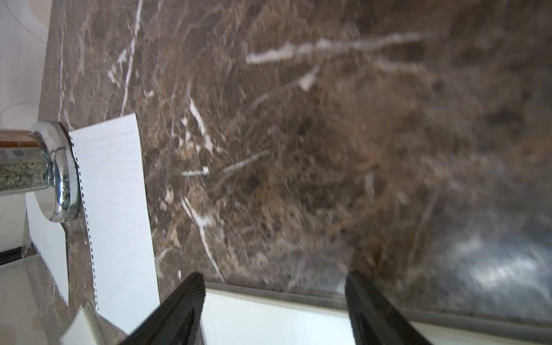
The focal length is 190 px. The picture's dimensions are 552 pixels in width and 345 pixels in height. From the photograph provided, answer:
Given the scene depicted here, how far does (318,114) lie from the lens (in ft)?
0.316

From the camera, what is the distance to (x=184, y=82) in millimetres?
141

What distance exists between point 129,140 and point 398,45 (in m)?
0.225

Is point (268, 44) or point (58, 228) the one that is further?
point (58, 228)

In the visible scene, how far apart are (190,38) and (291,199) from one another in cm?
12.3

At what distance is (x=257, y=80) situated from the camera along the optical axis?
11.1 centimetres

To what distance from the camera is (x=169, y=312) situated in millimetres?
68

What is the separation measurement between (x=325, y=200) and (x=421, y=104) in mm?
55

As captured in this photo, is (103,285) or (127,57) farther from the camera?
(103,285)

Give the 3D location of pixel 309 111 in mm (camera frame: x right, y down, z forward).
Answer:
(18, -28, 98)

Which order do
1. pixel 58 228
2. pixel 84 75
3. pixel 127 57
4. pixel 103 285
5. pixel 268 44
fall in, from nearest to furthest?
1. pixel 268 44
2. pixel 127 57
3. pixel 84 75
4. pixel 103 285
5. pixel 58 228

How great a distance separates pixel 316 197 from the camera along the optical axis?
4.00 inches

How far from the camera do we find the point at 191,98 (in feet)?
0.458

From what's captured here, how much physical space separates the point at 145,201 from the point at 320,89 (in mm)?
188

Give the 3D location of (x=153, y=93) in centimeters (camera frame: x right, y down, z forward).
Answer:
(-10.2, -6.1, 16.2)

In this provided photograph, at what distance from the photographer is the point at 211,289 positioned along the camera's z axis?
154 mm

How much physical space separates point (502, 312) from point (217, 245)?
0.480ft

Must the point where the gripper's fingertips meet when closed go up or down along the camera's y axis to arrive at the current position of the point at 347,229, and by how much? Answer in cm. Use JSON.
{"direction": "up", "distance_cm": 2.4}

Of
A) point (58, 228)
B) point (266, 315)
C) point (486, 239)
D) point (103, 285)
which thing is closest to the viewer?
point (486, 239)

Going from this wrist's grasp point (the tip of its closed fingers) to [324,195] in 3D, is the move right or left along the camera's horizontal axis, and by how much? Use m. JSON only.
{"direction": "right", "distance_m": 0.025}

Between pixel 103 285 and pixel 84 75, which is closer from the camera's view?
pixel 84 75

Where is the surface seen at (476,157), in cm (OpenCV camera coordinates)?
(7.3, -0.5, 7.0)

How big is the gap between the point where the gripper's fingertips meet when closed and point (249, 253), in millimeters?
38

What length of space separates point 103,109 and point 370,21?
0.865 feet

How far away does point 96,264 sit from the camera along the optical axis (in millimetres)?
278

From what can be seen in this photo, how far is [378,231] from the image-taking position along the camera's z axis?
0.291 feet

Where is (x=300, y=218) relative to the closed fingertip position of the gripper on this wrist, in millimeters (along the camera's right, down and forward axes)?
(14, -26, 12)
